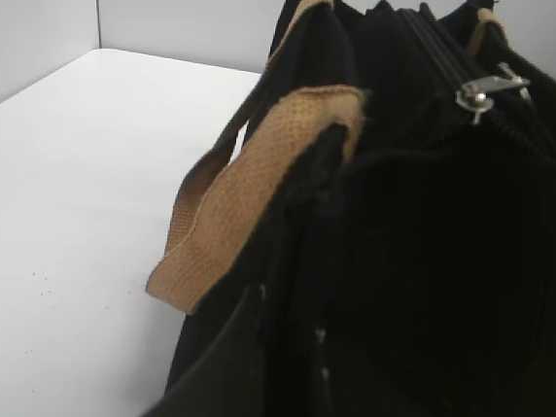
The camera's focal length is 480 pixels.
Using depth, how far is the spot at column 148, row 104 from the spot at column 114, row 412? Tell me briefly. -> Looks like 0.358m.
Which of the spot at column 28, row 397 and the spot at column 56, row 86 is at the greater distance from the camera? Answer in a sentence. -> The spot at column 56, row 86 is the farther one.
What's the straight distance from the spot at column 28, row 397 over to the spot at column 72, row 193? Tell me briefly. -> Roughly 0.177m in a straight line.
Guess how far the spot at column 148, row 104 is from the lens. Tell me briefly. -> 0.509m or so.
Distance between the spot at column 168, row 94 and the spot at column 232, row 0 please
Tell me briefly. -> Roughly 0.150m.
